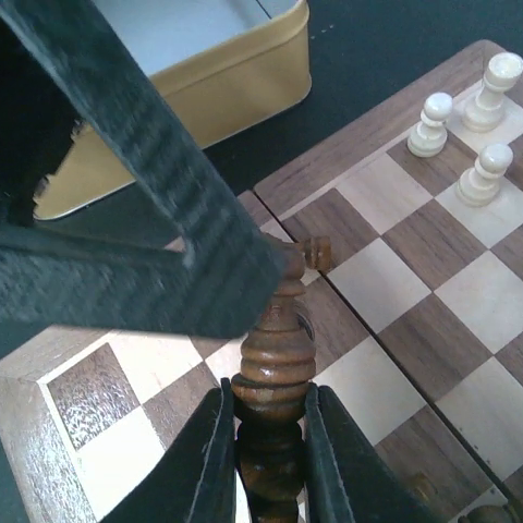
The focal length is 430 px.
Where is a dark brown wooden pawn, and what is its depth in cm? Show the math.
Pixel: (278, 351)
Edges: (237, 374), (308, 382)
Apparent size = sqrt((308 - 237)**2 + (382 - 374)**2) = 71 px
Real size ~ 1.5 cm
Depth = focal length * real size / apparent size = 430 * 1.5 / 71 = 9.1 cm
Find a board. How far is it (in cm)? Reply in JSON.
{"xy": [462, 351], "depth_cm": 15.5}
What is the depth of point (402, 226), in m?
0.177
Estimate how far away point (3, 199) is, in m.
0.094
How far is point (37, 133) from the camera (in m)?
0.096
